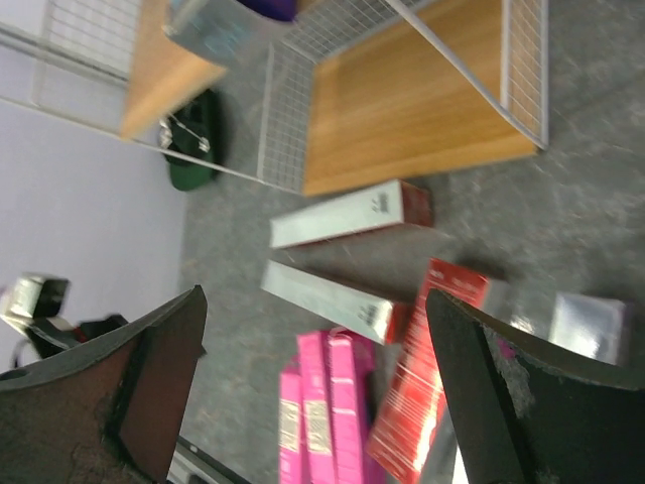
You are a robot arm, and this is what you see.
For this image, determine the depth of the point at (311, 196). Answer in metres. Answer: approx. 0.536 metres
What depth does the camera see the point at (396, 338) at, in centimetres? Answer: approx. 36.1 centimetres
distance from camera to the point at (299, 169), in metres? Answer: approx. 0.528 metres
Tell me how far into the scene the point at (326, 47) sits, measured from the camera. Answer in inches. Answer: approx. 20.9 inches
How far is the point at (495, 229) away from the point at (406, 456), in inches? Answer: approx. 8.3 inches
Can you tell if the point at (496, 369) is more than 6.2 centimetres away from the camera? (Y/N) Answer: Y
